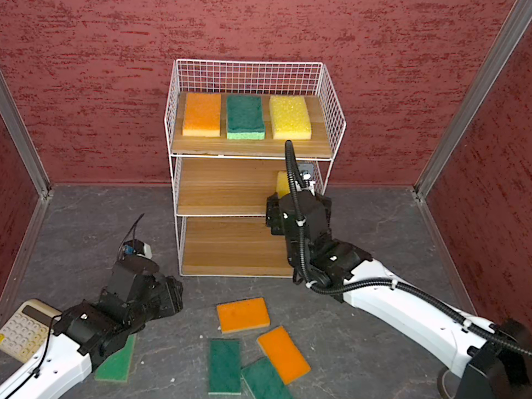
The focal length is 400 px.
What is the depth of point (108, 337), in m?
0.55
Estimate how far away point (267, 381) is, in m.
0.85
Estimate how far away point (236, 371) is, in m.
0.87
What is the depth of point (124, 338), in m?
0.58
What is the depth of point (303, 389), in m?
0.86
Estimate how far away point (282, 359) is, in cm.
87.8
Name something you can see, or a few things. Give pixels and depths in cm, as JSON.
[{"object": "dark green sponge upright", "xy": [224, 357], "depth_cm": 89.1}]
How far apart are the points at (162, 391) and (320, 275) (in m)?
0.48
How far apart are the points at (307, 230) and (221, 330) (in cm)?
43.4
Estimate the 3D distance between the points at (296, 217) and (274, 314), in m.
0.45
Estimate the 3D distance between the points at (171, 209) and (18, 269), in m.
0.55
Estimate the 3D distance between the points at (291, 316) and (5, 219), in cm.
80.0
